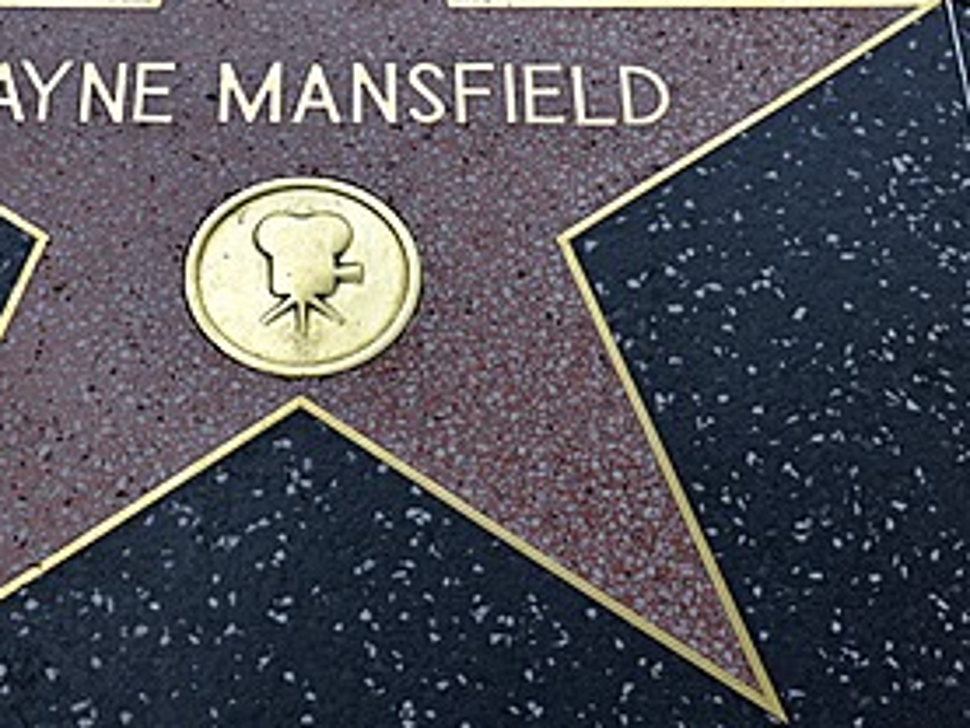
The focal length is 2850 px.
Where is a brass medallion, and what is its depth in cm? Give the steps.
Position in the image: (302, 278)
Opposite edges: (187, 278), (418, 274)
Size in the image = √((418 - 187)² + (278 - 274)²) = 231 px
True size ≈ 16.0 cm
Depth = focal length × true size / size in the image = 2850 × 16.0 / 231 = 197.4 cm
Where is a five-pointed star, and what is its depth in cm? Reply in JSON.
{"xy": [176, 159], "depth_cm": 202.4}
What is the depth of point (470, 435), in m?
1.918
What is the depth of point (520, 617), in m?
1.865
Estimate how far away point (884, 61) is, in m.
2.080
